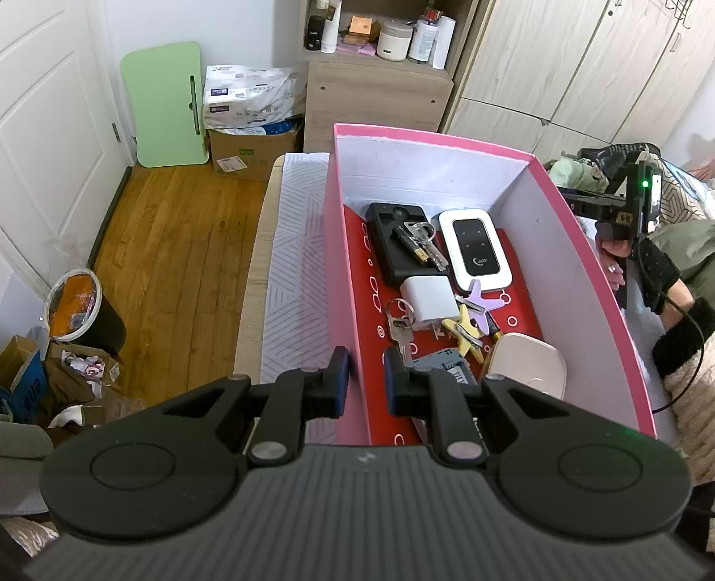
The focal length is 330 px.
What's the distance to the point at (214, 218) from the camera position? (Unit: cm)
Its depth is about 120.6 centimetres.
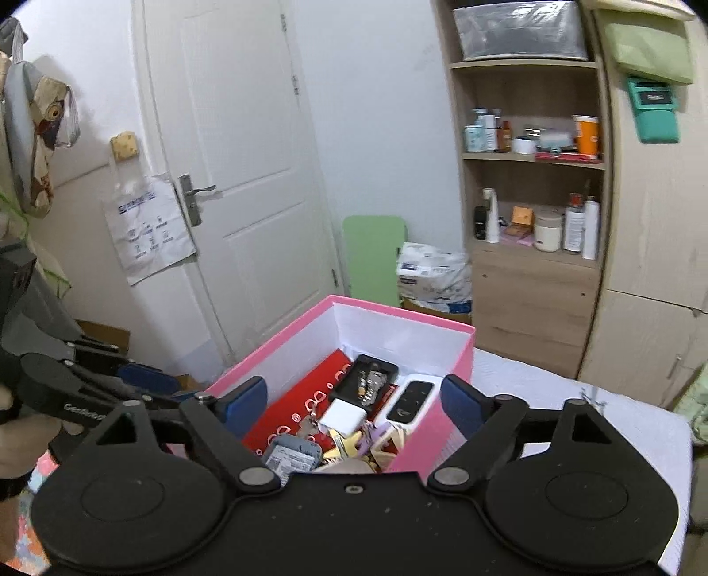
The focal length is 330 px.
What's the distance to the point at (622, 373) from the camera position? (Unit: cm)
Its depth is about 85.3 centimetres.
